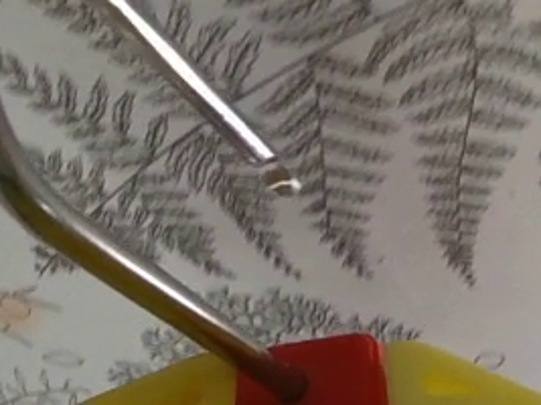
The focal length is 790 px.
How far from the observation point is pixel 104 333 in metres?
0.171

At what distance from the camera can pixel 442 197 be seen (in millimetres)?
126

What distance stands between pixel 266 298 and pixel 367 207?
0.032 meters

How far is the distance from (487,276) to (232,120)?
0.168 ft

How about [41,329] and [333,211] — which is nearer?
[333,211]

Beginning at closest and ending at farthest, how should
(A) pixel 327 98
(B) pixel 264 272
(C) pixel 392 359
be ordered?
(C) pixel 392 359, (A) pixel 327 98, (B) pixel 264 272

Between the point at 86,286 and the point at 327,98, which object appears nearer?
the point at 327,98

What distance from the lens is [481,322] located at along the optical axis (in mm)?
144

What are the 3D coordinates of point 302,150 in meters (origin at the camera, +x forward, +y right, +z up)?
(0.125, 0.005, 0.008)

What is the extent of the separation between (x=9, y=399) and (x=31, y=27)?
4.34 inches

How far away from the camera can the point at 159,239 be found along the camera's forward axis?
14.7cm

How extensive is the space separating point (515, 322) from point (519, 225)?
2.4cm

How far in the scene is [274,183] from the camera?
0.130m

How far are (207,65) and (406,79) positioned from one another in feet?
0.098

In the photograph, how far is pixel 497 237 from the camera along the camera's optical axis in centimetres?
12.9

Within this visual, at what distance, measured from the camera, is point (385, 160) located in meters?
0.123

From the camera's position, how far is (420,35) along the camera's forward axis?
0.107 m

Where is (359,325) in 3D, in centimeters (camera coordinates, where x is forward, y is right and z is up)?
(15.1, 1.7, -2.2)

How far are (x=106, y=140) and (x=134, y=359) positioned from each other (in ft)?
0.197

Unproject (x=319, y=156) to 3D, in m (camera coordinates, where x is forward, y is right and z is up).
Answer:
(0.125, 0.008, 0.007)

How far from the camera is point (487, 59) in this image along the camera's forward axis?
0.107m

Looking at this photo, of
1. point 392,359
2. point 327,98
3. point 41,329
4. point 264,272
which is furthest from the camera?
point 41,329
